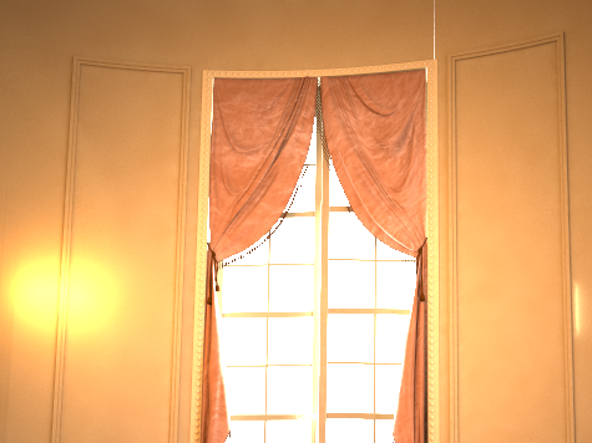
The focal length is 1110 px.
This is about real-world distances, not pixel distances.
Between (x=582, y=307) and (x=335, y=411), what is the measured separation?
154 centimetres

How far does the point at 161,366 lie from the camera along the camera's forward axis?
20.9 feet

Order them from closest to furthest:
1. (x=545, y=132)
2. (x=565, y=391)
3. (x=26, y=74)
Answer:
(x=565, y=391)
(x=545, y=132)
(x=26, y=74)

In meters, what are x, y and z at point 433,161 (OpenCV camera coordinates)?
(0.80, -0.35, 6.45)

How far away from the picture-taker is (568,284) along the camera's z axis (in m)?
5.85

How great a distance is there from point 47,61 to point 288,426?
2585 millimetres

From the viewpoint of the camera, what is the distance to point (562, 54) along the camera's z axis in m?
6.20

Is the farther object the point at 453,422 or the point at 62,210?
the point at 62,210

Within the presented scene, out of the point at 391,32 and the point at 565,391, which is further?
the point at 391,32

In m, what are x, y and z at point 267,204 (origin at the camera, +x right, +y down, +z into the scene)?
(-0.17, -0.10, 6.60)

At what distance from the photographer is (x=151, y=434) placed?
6.26 meters

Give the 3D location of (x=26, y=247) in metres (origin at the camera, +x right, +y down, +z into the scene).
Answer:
(-1.53, 0.15, 6.39)

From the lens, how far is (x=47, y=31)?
6757mm

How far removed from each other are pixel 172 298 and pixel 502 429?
6.73 ft

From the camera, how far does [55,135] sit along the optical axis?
661cm

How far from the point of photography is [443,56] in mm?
6603

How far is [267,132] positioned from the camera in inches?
266

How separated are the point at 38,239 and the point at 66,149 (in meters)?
0.57

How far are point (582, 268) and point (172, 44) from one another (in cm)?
283

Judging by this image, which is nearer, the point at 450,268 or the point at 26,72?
the point at 450,268

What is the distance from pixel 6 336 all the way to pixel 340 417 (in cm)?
194

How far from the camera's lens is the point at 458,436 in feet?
19.6

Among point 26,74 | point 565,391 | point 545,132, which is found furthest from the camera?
point 26,74
